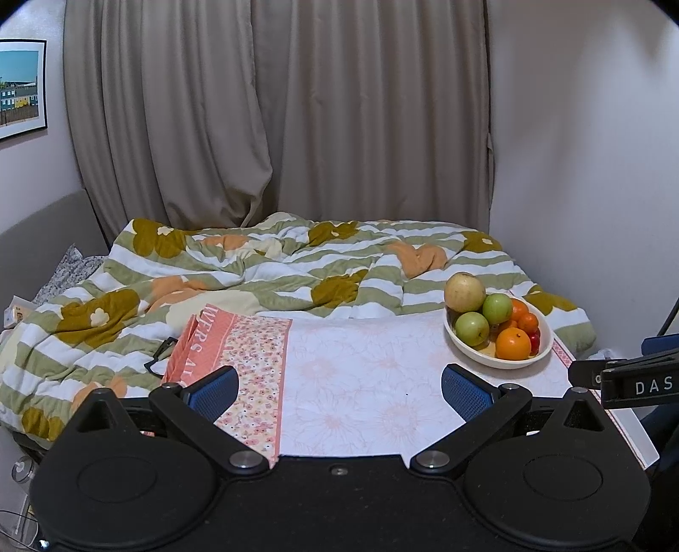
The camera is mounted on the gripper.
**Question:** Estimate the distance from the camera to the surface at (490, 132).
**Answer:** 128.8 cm

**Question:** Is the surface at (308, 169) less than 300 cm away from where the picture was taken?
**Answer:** Yes

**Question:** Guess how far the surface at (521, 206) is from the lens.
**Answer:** 117.6 cm

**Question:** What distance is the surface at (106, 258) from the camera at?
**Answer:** 107.1 cm

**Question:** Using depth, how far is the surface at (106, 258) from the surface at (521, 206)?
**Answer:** 179.8 cm

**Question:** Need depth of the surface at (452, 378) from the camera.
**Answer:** 13.0 cm

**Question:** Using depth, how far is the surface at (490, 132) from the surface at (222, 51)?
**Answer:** 131.5 cm

